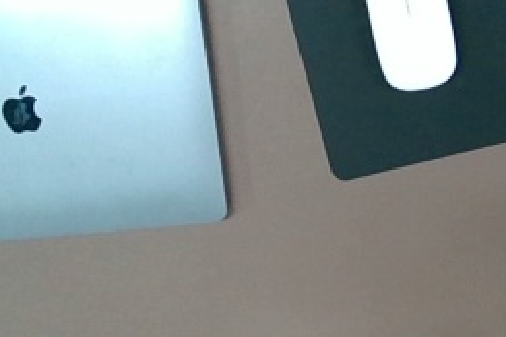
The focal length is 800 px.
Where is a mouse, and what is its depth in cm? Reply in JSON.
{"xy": [412, 27], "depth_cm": 58.3}
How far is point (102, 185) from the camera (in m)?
0.627
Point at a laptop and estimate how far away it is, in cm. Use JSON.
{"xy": [17, 104], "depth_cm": 61.9}
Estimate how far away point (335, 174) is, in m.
0.628
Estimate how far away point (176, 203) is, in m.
0.628
